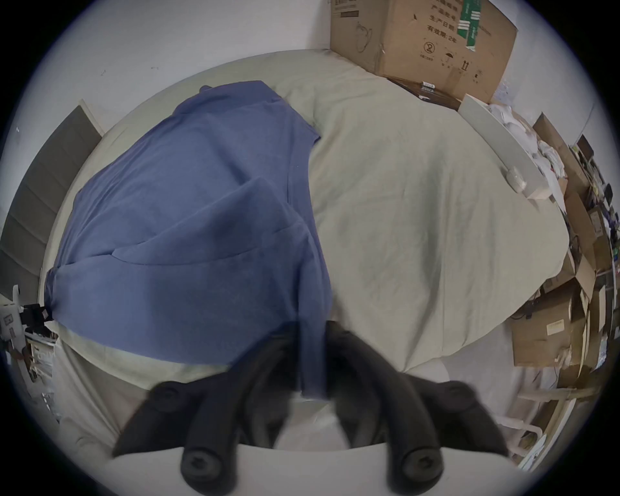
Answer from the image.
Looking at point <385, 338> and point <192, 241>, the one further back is point <192, 241>.
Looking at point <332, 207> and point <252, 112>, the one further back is point <252, 112>.
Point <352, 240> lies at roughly 14 centimeters from the camera.
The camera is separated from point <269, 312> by 12 centimeters.
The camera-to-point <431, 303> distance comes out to 12 centimeters.
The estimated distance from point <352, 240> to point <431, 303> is 8 centimeters.
